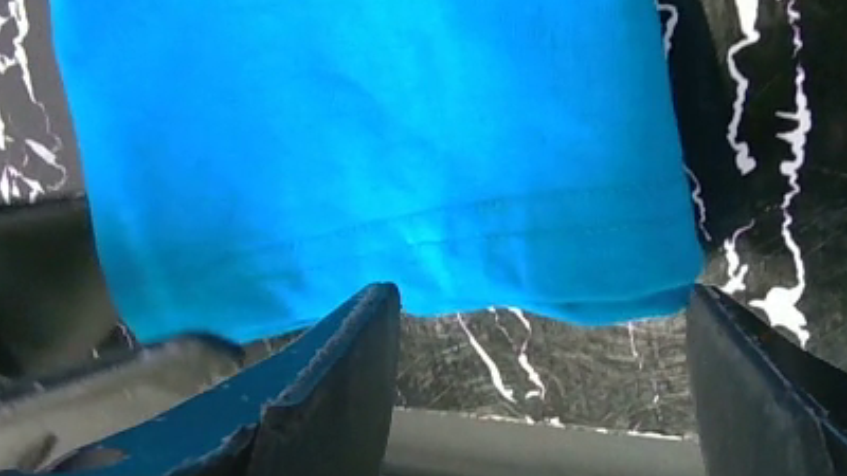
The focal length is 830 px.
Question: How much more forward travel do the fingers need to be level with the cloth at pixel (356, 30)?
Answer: Depth-wise, along the approach, the cloth lies in front of the fingers by 0.053 m.

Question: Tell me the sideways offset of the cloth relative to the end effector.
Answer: The side-to-side move that centers the gripper on the cloth is 0.037 m left.

